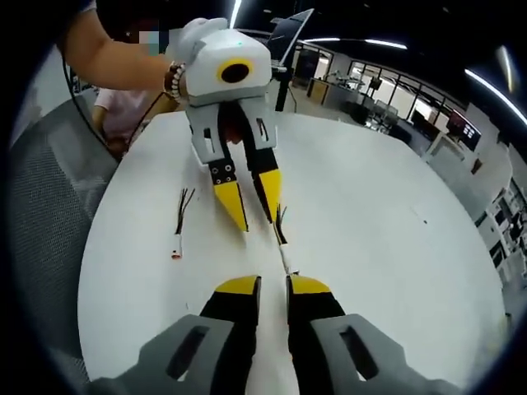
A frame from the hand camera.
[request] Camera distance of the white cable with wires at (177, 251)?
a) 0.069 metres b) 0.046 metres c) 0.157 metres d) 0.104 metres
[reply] c
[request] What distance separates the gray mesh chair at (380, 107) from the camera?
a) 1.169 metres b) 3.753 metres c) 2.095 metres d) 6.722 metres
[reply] b
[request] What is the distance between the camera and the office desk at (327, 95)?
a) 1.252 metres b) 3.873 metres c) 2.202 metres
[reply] b
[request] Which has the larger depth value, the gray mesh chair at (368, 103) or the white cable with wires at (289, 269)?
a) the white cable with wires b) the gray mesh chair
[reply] b
